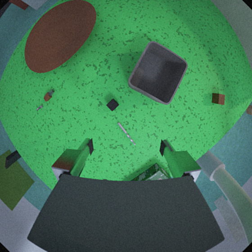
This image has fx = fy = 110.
**In this picture, how far from the camera is the plug at (48, 95) (centimetres)?**
22 cm, roughly.

**So how far away from us is the block at (112, 105) in this picture (centimetres)?**
About 22 cm.

**I need the actual distance from the bin at (158, 73) to the plate at (59, 36), not the on-screen one. Use centimetres.**
They're about 29 cm apart.

**Estimate depth: the bin at (158, 73). Use centimetres.**
The camera is 21 cm from the bin at (158, 73).

**Of the cube at (218, 98) and the bolt at (40, 107), which is a longer way from the camera?**
The more distant is the bolt.

**Which one is less deep in the scene, point (208, 144) or the plate at (59, 36)?**
The nearer one is the plate at (59, 36).

**Point (57, 77) is less than 10 cm from camera, true? Write 1 for yes and 0 for no.**
0

**Using depth, how far is the block at (112, 105) from point (208, 144) (centimetres)?**
Best guess: 32 cm.

